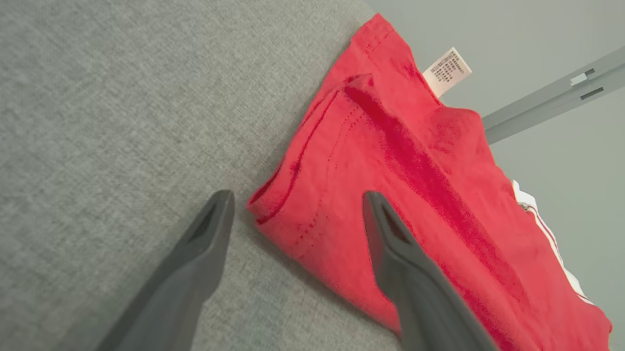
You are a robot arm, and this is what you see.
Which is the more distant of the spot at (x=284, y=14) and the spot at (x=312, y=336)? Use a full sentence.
Between the spot at (x=284, y=14) and the spot at (x=312, y=336), the more distant from the lens is the spot at (x=284, y=14).

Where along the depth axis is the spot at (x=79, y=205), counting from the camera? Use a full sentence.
The spot at (x=79, y=205) appears at a camera distance of 8.1 cm.

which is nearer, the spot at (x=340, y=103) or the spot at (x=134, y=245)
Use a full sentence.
In this photo, of the spot at (x=340, y=103) and the spot at (x=134, y=245), the one closer to the camera is the spot at (x=134, y=245).

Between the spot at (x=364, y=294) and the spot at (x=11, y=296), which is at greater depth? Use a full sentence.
When the spot at (x=364, y=294) and the spot at (x=11, y=296) are compared by camera distance, the farther is the spot at (x=364, y=294).

